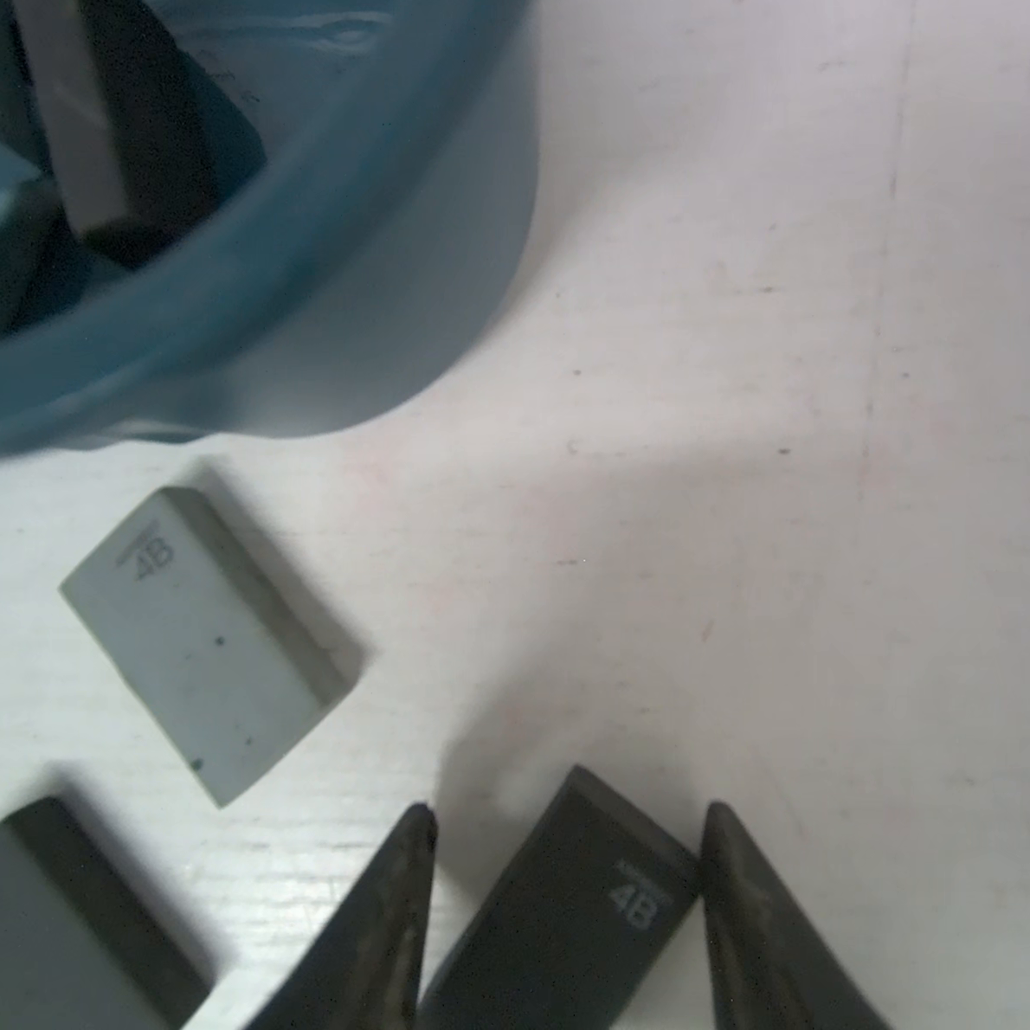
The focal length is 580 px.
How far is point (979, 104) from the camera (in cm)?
9.0
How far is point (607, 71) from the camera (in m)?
0.093
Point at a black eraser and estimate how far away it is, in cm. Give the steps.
Pixel: (588, 902)
Endpoints: (490, 891), (636, 988)
Apparent size = √((636 - 490)² + (988 - 891)²) = 175 px
True size ≈ 2.4 cm
Distance = focal length · true size / apparent size = 580 · 2.4 / 175 = 8.0 cm
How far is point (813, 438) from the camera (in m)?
0.090
